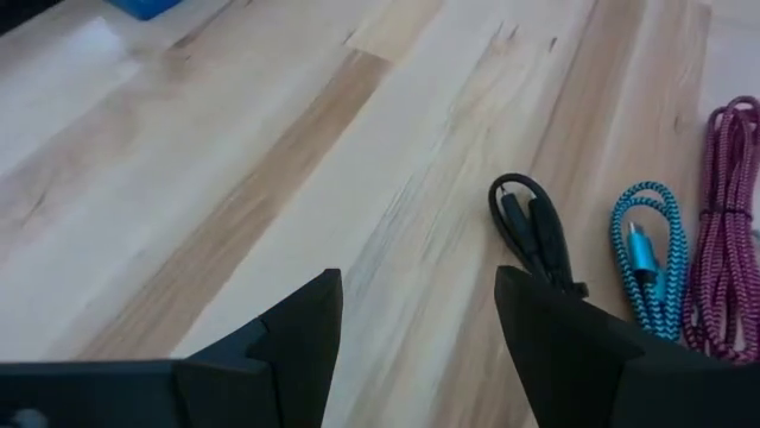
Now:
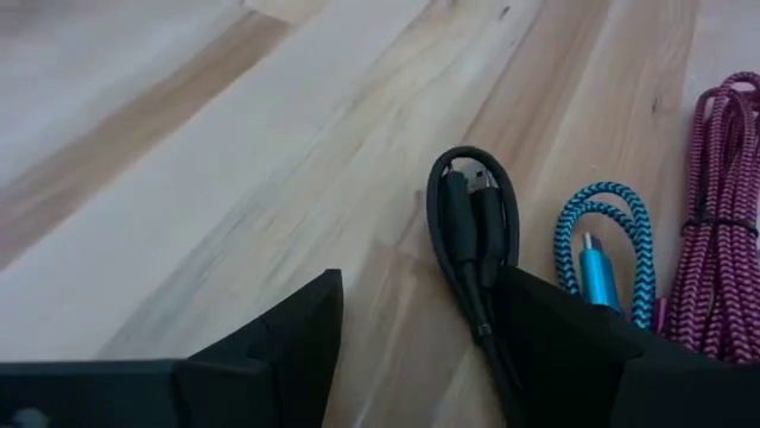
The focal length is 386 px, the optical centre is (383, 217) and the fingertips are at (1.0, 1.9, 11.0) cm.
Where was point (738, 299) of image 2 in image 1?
[738, 264]
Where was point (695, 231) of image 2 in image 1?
[709, 217]
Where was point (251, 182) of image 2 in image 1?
[393, 190]
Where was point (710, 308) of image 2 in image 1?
[719, 272]
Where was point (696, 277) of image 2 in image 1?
[710, 252]
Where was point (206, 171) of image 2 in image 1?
[359, 183]
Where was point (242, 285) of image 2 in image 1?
[406, 266]
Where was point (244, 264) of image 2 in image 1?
[403, 250]
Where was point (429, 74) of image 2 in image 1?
[503, 101]
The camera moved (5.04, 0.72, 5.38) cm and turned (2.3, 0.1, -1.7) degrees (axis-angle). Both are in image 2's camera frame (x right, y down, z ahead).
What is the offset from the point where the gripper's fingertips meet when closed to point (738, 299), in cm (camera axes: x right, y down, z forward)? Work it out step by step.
Same point in image 1: (738, 264)
Lens distortion: small, but the parallax is too slight for a reliable depth
Depth by eye ≈ 10.5 cm
Right of the camera = (x − centre x) × depth / focal length = (738 − 383) × 10.5 / 386 = 9.7 cm
Down from the camera = (y − centre y) × depth / focal length = (299 − 217) × 10.5 / 386 = 2.2 cm
From the fingertips = (right, down, depth) − fingertips = (9.7, 2.2, 10.5) − (1.0, 1.9, 11.0) = (8.7, 0.3, -0.5) cm
Between the fingers? no
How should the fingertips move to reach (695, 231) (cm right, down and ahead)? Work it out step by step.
Same point in image 1: (709, 217)
Lens distortion: small, but the parallax is too slight for a reliable depth
Depth by eye ≈ 12.4 cm
Right of the camera ≈ 10.2 cm
Down from the camera ≈ 0.4 cm
From the fingertips = (right, down, depth) − fingertips = (10.2, 0.4, 12.4) − (1.0, 1.9, 11.0) = (9.2, -1.5, 1.4) cm
Between the fingers? no
